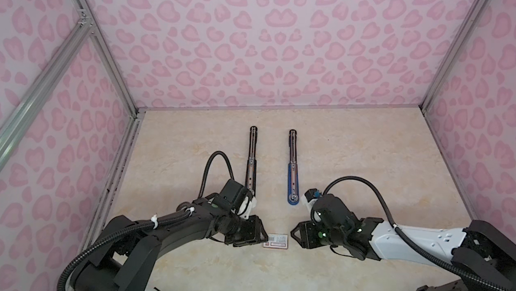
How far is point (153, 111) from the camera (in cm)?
123.0
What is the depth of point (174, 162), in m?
1.064
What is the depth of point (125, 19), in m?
0.969
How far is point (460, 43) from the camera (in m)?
1.023
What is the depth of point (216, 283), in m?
0.819
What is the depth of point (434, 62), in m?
1.118
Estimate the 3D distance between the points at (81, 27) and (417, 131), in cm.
119.5
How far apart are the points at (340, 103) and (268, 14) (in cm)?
48.5
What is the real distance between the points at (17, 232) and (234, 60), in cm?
77.9
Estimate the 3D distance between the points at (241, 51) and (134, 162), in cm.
53.8
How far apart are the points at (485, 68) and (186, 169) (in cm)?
101.5
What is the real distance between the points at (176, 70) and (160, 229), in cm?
73.9
